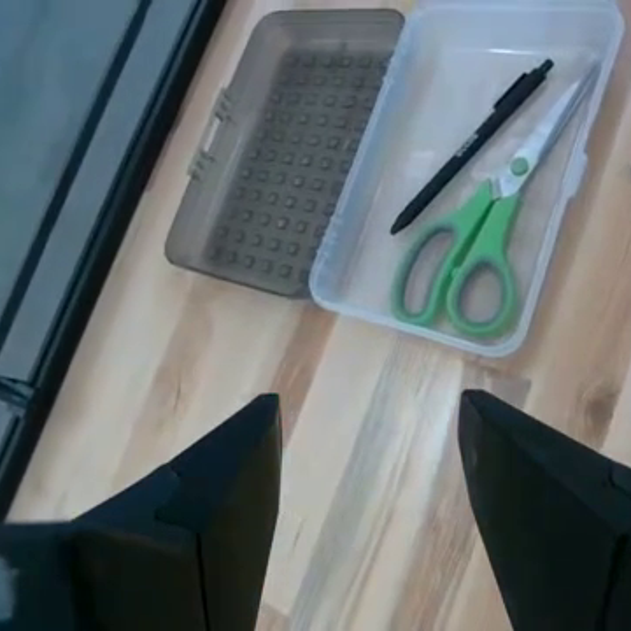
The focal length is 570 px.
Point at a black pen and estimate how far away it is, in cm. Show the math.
Location: (472, 149)
Edge pixels: (391, 229), (549, 59)
Apparent size = √((549 - 391)² + (229 - 59)²) = 232 px
True size ≈ 14.2 cm
Distance = focal length · true size / apparent size = 570 · 14.2 / 232 = 34.9 cm
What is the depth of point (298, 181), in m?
0.42
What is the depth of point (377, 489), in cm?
33.9
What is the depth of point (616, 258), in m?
0.32
